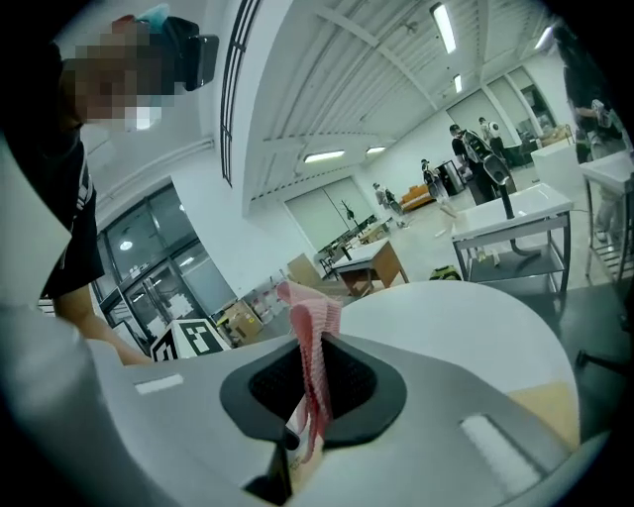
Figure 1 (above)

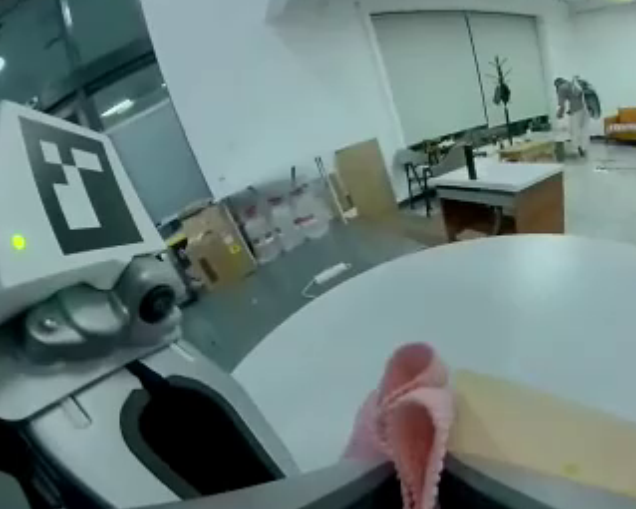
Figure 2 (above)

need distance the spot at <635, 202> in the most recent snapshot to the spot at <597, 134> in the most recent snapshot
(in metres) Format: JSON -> {"result_m": 3.69}
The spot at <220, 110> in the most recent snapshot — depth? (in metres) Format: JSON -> {"result_m": 3.40}
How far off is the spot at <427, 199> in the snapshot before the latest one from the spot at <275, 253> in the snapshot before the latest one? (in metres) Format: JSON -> {"result_m": 5.67}
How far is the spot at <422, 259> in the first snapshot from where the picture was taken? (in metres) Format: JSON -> {"result_m": 2.11}
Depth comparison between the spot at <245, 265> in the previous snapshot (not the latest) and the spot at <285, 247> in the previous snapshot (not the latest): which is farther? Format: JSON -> {"result": "spot at <285, 247> in the previous snapshot (not the latest)"}
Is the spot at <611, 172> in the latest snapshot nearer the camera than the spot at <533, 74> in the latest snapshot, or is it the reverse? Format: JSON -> {"result": "spot at <611, 172> in the latest snapshot"}
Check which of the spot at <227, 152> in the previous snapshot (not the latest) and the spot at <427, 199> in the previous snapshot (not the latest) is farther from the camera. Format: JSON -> {"result": "spot at <427, 199> in the previous snapshot (not the latest)"}
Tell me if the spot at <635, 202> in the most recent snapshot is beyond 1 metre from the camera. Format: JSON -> {"result": true}
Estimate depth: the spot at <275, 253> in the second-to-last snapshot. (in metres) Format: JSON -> {"result_m": 3.90}
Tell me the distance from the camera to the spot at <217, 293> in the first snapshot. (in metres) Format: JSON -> {"result_m": 3.26}
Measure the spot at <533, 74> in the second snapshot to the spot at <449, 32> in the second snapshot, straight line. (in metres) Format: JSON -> {"result_m": 2.01}
